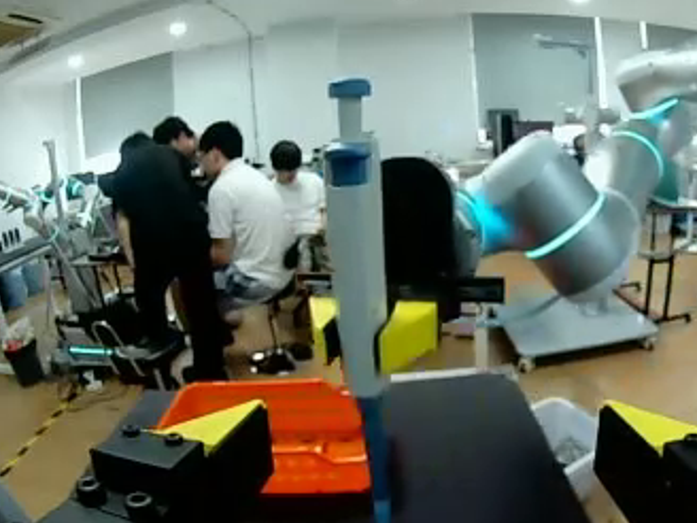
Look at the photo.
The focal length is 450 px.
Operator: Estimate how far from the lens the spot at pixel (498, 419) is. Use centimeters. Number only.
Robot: 60.9
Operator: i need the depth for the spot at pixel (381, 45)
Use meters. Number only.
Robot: 4.840
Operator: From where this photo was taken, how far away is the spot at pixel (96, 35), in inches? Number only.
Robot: 137.2
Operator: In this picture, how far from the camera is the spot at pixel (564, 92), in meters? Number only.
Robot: 4.892
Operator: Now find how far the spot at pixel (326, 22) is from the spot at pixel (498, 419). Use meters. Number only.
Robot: 5.146
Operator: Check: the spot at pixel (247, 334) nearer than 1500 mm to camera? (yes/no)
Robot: No
